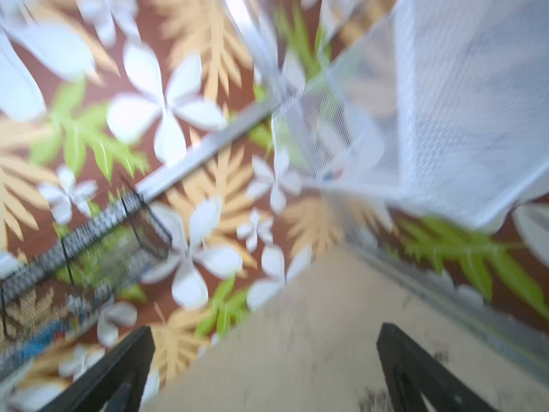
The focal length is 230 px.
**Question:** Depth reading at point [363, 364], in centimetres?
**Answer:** 37.0

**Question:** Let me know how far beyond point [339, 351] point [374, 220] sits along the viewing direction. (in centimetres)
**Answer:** 13.3

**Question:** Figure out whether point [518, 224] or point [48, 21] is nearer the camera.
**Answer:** point [518, 224]

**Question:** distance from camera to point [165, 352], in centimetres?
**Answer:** 58.5

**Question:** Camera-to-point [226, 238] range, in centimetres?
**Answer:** 58.0

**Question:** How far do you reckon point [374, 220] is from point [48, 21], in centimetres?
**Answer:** 72.6

